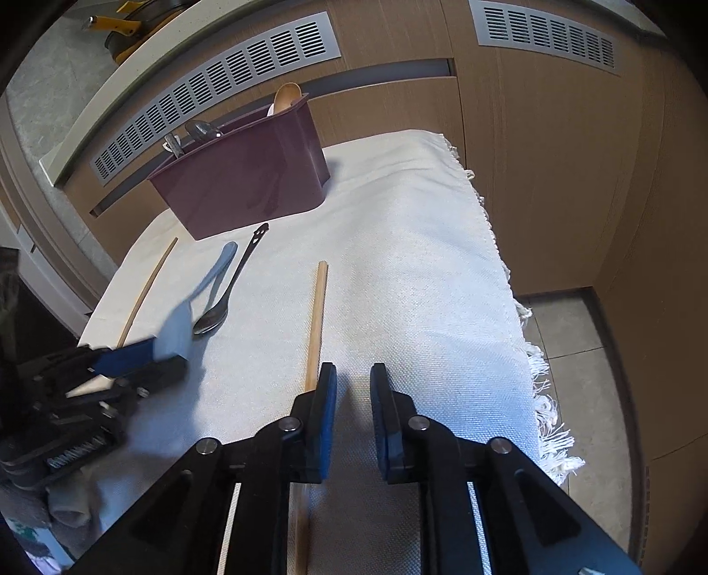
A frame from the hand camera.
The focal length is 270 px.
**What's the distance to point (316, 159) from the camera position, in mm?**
241 mm

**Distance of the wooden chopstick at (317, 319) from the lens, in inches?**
6.4 in

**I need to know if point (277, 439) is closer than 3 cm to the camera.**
No

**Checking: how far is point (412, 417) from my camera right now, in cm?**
8.4 cm

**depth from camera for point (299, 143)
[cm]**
20.4 cm

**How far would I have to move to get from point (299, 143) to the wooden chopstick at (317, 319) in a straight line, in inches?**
6.1 in

